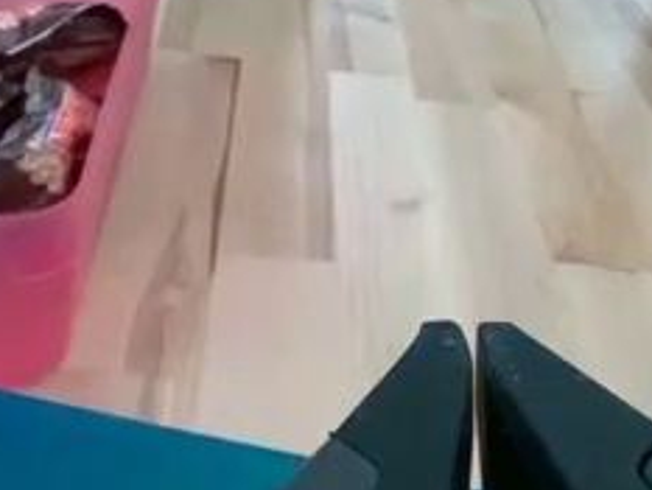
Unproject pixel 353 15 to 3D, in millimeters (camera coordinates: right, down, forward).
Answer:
(17, -133, 522)

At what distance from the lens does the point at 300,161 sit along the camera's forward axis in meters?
0.39

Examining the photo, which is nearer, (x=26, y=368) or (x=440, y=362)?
(x=440, y=362)

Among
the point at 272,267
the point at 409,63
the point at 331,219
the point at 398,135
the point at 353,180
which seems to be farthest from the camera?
the point at 409,63

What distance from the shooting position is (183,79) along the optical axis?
0.43 metres

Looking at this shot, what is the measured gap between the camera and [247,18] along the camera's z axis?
0.50 m

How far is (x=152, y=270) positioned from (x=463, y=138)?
0.569 ft

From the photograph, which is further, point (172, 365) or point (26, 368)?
point (172, 365)

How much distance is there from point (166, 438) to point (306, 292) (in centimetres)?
14.6

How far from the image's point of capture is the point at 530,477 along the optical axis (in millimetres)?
79

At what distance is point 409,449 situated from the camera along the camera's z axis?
0.236 feet

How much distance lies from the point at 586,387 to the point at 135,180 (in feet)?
0.97

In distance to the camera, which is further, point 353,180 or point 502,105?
point 502,105

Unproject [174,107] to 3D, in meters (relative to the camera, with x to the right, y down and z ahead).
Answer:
(-0.067, -0.061, 0.408)

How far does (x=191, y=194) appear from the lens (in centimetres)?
35.9

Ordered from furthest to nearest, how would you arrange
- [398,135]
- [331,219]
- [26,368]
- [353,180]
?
[398,135] → [353,180] → [331,219] → [26,368]

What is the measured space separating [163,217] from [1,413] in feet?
0.56

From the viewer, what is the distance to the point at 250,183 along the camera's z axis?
1.214 ft

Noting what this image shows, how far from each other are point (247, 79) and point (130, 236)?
5.35 inches

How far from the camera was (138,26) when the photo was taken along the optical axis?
350 millimetres

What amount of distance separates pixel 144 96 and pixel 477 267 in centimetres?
17.3

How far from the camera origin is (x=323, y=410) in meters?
0.28

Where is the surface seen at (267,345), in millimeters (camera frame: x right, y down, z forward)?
(-18, 32, 298)
